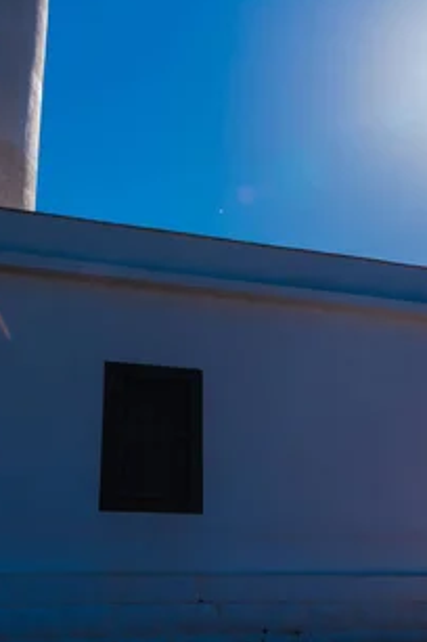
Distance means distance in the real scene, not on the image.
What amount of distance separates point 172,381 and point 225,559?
164 centimetres

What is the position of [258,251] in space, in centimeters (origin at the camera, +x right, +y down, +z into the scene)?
(46, -72, 907)

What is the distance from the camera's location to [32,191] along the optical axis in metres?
11.2

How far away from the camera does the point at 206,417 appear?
326 inches

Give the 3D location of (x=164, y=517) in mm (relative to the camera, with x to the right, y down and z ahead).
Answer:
(-444, 1732, 7924)

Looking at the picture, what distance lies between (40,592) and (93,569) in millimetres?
510

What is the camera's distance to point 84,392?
25.8 feet

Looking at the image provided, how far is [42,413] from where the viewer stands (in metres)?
7.66

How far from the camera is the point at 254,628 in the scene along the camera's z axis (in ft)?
26.0

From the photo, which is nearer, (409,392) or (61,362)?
(61,362)

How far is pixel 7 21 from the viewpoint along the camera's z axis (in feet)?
36.7

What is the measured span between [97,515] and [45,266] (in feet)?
7.31

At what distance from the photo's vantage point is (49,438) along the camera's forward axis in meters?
7.64

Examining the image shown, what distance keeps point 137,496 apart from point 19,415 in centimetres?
127

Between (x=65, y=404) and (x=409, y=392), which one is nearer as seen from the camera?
(x=65, y=404)

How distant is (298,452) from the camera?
8572 millimetres

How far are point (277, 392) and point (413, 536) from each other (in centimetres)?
195

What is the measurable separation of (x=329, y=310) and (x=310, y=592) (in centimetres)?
271

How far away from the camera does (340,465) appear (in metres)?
8.72

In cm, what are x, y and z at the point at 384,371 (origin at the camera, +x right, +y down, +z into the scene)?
(174, 50, 917)
